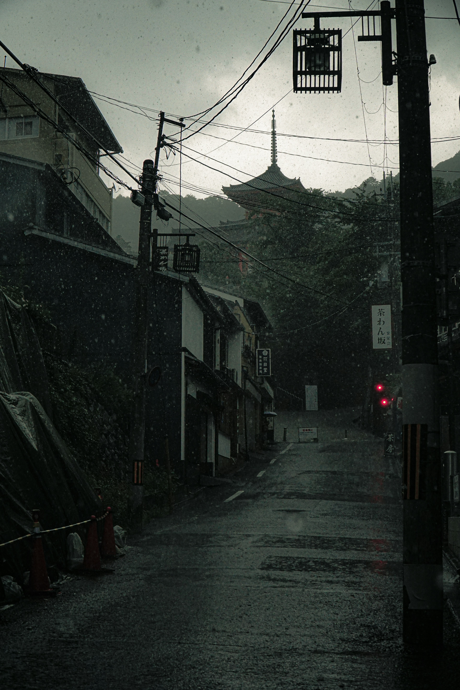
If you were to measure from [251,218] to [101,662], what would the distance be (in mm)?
66650

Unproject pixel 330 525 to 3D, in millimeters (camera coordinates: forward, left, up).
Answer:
(15656, -2340, -4211)

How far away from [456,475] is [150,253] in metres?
12.6

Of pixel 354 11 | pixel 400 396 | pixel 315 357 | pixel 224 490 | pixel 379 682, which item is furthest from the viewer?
pixel 315 357

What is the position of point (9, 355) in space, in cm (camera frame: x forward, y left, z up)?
(1212, 400, -19)

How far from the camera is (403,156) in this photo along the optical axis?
6.71 m

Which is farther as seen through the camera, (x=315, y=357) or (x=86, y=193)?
(x=315, y=357)

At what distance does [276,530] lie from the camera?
14547 mm

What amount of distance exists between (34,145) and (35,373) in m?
16.8

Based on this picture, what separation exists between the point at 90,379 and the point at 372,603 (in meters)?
15.7

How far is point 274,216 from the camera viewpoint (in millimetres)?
60656

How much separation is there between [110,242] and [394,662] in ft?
95.1

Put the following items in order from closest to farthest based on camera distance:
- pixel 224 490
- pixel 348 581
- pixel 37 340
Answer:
pixel 348 581
pixel 37 340
pixel 224 490

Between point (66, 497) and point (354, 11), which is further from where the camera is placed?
point (66, 497)

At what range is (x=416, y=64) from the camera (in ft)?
22.3

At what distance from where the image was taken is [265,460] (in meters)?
37.8

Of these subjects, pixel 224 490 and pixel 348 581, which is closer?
pixel 348 581

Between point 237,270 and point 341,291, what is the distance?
17.3 m

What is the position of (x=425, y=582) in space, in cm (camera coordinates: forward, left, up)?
(600, -175, -213)

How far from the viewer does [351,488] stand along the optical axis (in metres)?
24.9

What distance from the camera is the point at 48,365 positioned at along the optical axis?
59.7 feet

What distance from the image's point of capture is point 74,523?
10773 mm

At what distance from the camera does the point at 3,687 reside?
4926 millimetres
